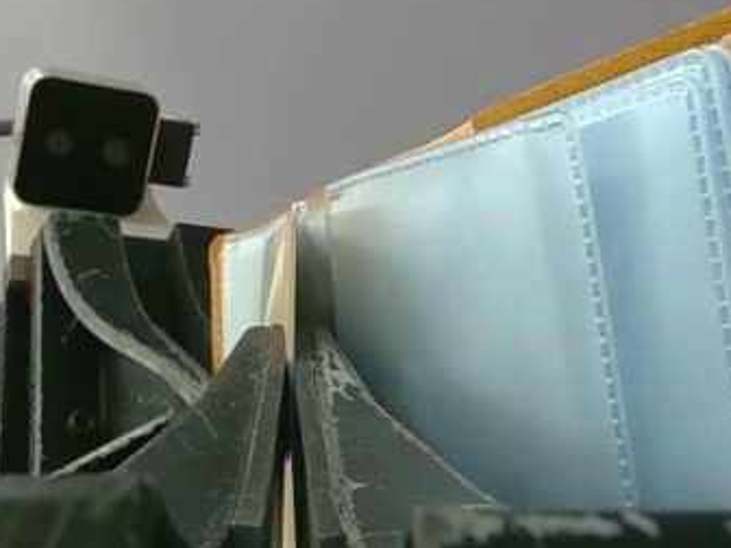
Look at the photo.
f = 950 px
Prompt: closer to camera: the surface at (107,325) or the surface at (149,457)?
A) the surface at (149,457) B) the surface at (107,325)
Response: A) the surface at (149,457)

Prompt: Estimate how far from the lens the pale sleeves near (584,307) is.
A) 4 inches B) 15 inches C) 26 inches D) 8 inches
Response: A) 4 inches

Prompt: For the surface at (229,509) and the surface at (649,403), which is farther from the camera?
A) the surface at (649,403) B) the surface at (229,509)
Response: A) the surface at (649,403)

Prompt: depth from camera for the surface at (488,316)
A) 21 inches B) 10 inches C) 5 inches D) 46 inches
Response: C) 5 inches

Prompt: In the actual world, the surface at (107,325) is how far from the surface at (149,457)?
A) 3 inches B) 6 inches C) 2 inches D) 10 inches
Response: B) 6 inches

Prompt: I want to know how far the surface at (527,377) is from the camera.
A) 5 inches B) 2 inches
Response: A) 5 inches

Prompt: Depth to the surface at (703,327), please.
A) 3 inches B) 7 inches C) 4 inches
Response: C) 4 inches

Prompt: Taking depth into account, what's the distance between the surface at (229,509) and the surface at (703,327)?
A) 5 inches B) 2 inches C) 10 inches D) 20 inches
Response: B) 2 inches

